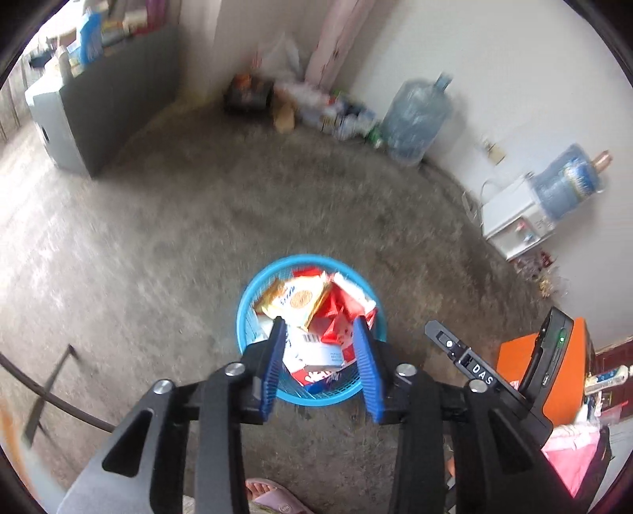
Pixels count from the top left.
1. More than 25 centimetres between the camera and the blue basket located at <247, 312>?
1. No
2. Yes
2.
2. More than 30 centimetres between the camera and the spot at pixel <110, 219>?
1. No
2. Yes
2.
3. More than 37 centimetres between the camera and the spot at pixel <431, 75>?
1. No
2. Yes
2.
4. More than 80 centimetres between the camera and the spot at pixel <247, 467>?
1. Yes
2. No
2.
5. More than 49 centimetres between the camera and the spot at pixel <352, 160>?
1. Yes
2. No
1.
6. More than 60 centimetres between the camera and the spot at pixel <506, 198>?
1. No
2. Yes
2.
